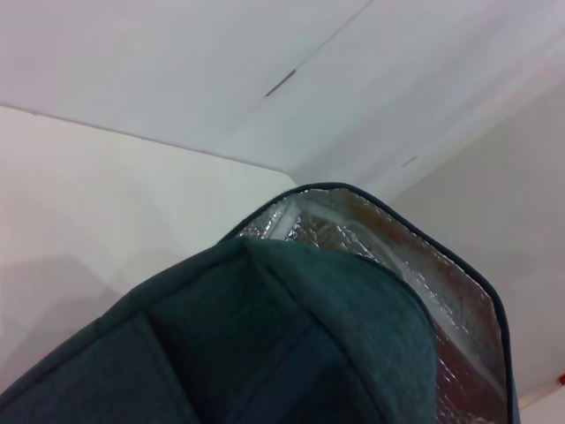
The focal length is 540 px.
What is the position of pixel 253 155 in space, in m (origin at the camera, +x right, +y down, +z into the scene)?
(-0.031, -0.081, 0.732)

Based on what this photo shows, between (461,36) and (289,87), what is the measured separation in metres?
0.276

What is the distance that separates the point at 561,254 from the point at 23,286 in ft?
4.557

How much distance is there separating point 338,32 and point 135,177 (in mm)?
246

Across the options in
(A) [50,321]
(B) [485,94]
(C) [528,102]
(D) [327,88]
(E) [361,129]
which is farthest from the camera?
(C) [528,102]

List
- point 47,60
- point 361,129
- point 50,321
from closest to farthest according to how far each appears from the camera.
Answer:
point 50,321 → point 47,60 → point 361,129

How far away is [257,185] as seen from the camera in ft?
2.453

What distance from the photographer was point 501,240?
142.1cm

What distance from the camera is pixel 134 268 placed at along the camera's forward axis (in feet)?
1.343

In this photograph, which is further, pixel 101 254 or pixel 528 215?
pixel 528 215

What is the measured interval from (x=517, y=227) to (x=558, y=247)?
0.110 metres

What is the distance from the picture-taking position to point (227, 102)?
562mm

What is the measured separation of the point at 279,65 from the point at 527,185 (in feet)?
3.515

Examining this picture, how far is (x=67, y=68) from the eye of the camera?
400 mm

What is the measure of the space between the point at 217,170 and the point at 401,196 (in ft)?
3.014

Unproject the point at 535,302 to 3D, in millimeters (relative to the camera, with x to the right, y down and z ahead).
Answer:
(672, 229, 1413)

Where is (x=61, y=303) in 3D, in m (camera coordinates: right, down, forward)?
(-0.131, 0.054, 0.331)

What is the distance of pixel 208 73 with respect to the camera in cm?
49.5

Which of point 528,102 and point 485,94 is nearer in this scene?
point 485,94

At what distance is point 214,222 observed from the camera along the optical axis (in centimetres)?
57.1

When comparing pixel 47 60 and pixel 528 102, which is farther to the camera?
pixel 528 102

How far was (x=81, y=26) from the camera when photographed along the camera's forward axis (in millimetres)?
370

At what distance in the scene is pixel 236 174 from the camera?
70.3cm
